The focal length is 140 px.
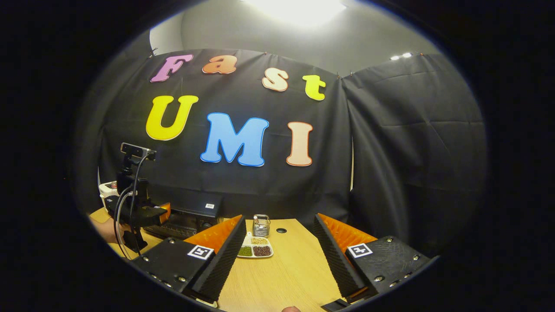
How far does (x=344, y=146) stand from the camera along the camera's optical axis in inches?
35.88

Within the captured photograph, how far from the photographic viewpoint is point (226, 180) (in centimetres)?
67.4

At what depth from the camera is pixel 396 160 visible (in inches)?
25.16

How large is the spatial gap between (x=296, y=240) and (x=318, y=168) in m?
0.508

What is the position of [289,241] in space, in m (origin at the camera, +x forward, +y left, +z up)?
(0.507, -0.046, -0.409)

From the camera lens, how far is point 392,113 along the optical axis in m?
0.662

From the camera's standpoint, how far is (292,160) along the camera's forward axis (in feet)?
2.601

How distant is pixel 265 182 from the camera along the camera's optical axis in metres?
0.735

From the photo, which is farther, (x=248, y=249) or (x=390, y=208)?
(x=390, y=208)

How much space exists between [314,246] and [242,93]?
976 mm

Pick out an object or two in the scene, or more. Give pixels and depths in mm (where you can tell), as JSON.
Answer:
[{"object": "divided food tray", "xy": [253, 250], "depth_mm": 399}, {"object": "oven", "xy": [190, 214], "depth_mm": 328}, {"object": "small wire holder", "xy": [262, 224]}]

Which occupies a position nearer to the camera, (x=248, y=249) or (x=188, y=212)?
(x=188, y=212)

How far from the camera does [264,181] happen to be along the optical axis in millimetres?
734

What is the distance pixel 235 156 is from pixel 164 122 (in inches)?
19.84

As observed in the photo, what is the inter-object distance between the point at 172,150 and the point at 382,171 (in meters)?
1.260

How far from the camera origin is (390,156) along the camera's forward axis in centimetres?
68.0

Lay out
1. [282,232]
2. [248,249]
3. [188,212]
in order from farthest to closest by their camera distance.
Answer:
[282,232] > [248,249] > [188,212]

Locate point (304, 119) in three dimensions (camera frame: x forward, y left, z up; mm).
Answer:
(847, -164, 284)
